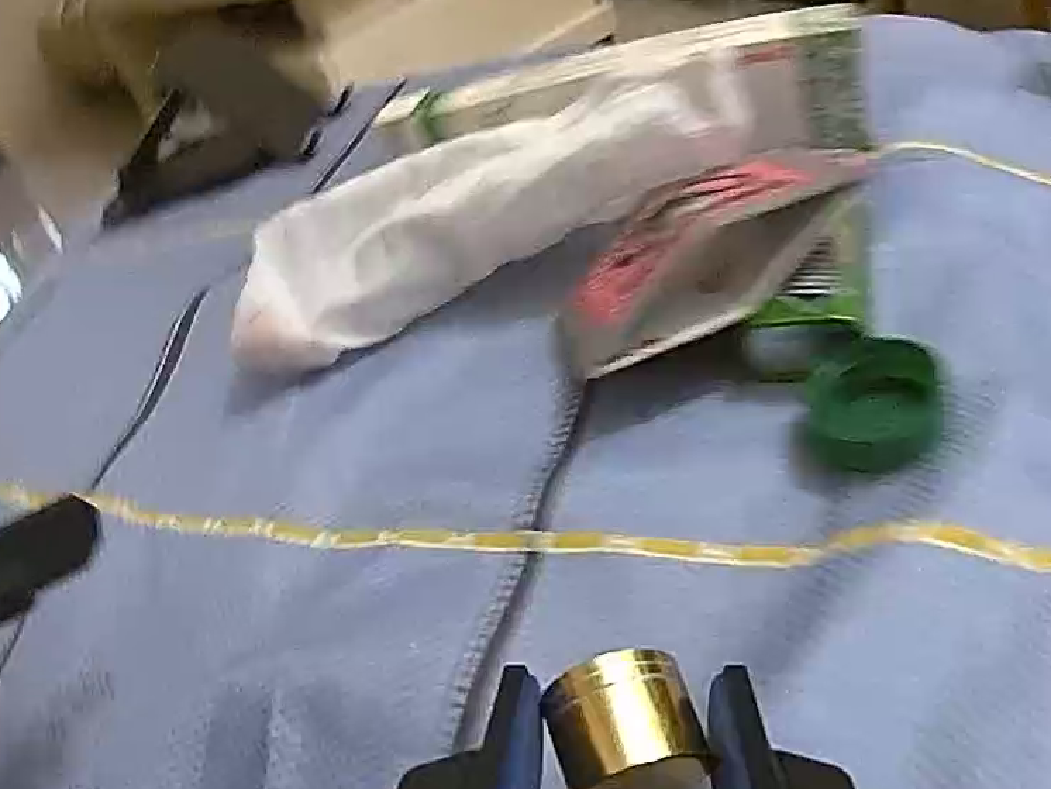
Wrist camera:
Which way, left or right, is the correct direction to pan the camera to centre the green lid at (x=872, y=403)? Right
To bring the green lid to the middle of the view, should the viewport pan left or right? Right
